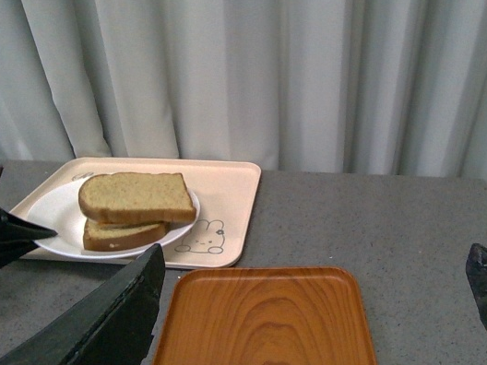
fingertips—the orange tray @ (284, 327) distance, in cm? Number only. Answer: 33.3
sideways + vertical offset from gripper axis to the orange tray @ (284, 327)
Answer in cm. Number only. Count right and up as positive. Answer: (-0.2, -27.8)
